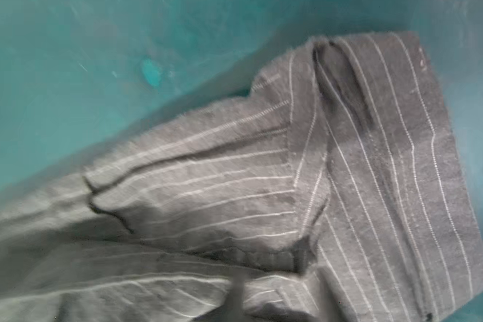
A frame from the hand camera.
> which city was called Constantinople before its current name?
Istanbul was formerly known as Constantinople.
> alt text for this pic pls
Crumpled grey cloth with thin white stripes lying on a teal surface.
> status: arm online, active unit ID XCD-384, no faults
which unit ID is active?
XCD-384
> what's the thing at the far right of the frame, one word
Fabric
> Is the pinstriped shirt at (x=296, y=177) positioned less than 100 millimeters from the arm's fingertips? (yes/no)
yes
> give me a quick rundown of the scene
A wrinkled grey garment with thin white stripes lies across a teal surface, filling most of the lower and right parts of the view. It has stitched seams and a dark loose thread or cord on the left side. Blurry dark shapes, possibly gripper tips, show at the bottom edge.
